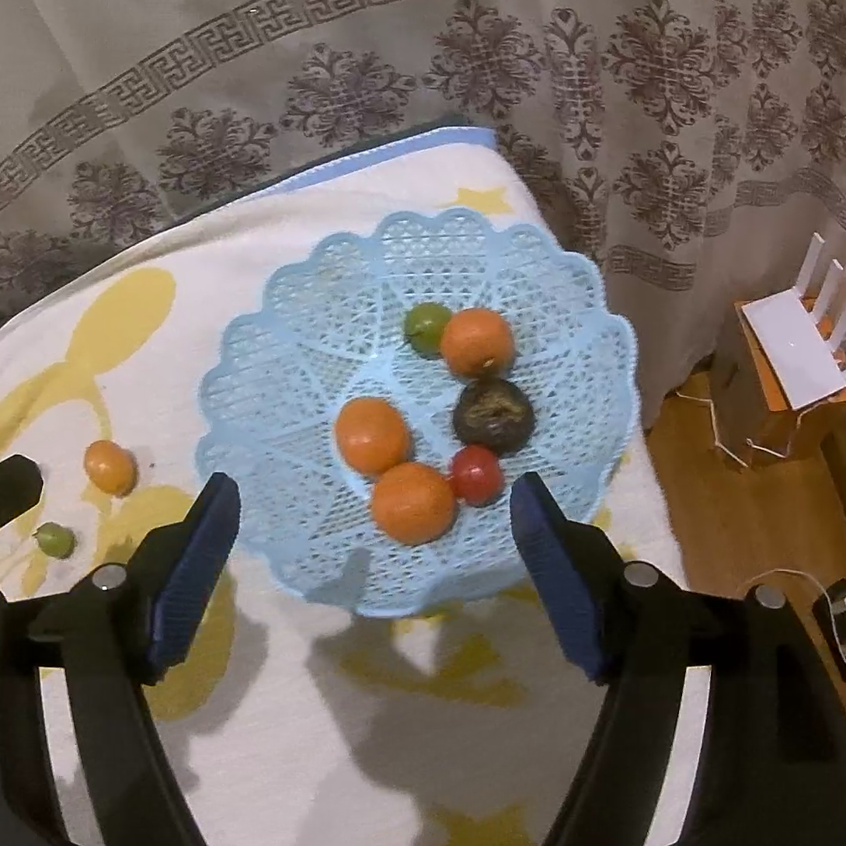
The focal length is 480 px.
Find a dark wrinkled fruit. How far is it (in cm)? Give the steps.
Location: (493, 415)
Edges: (457, 402), (534, 429)
Size in pixels = √((534 - 457)² + (429 - 402)²) = 82 px
Physical size ≈ 4.0 cm
Distance = focal length · physical size / size in pixels = 480 · 4.0 / 82 = 23.4 cm
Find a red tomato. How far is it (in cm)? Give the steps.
Location: (475, 474)
Edges: (450, 484), (500, 468)
Size in pixels = √((500 - 450)² + (484 - 468)²) = 52 px
Physical size ≈ 2.4 cm
Distance = focal length · physical size / size in pixels = 480 · 2.4 / 52 = 22.2 cm
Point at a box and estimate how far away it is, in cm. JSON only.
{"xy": [774, 416], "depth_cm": 57.4}
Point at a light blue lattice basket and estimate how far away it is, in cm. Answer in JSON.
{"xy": [283, 394], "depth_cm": 27.4}
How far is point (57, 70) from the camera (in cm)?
34.8
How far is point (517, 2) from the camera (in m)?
0.343
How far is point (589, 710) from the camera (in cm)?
14.5
